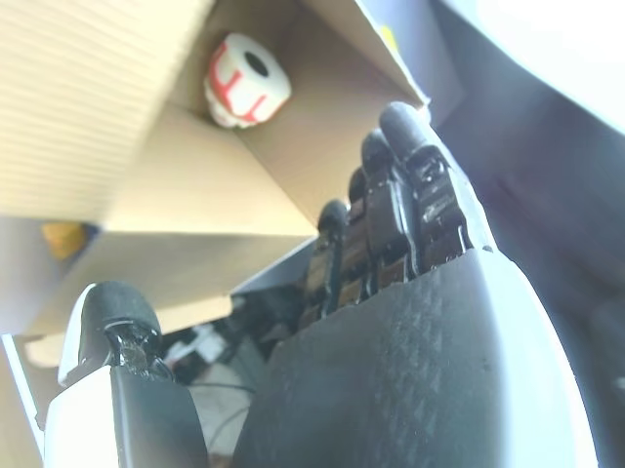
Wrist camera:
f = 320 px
**Next: the surface at <305, 211> or the surface at <16, 314>, which is closer to the camera?**
the surface at <305, 211>

**For this image, is the camera closer to the surface at <209, 310> or not, when compared with the surface at <330, 41>? (Y/N)**
N

**the depth at the surface at <29, 385>? No need to be exact.**
21 in

**I need to know: is the surface at <34, 229> nearer the camera than the surface at <18, 316> is? (Y/N)**
Y

**The surface at <18, 316> from the surface at <34, 229>, distance? No need to be exact.**
6 in

**Between the surface at <305, 211> and the surface at <29, 385>, how far is it? No need to be exact.**
24 in

